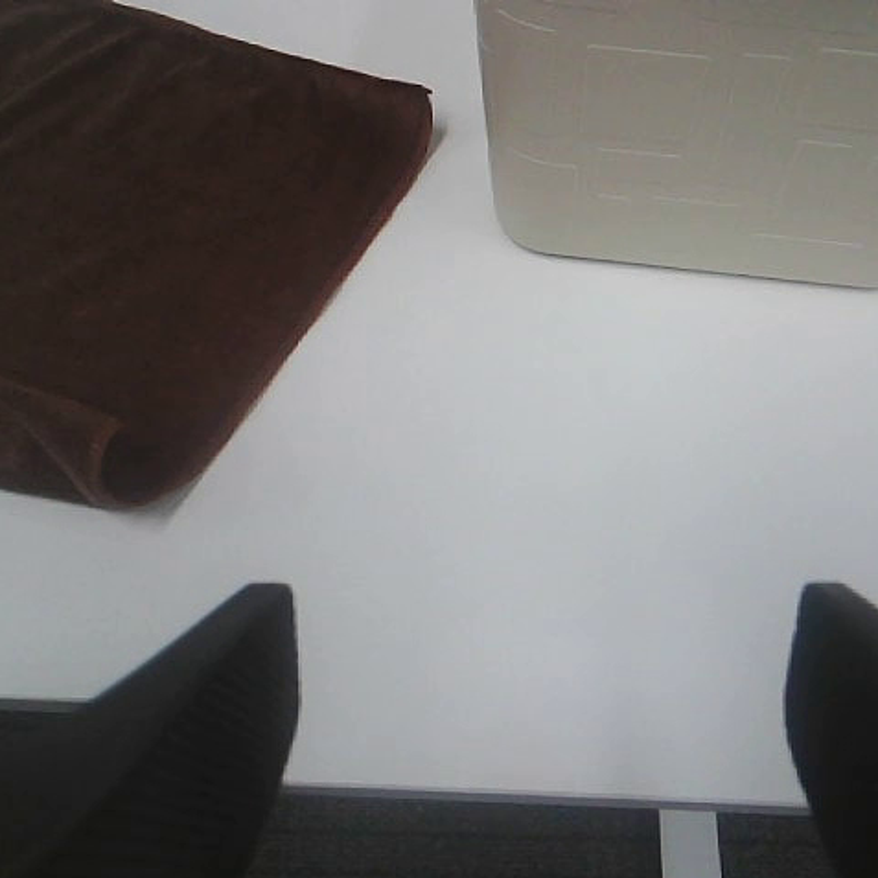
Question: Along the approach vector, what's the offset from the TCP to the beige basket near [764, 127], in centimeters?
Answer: 26.0 centimeters

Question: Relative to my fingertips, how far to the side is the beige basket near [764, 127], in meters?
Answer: 0.089 meters right

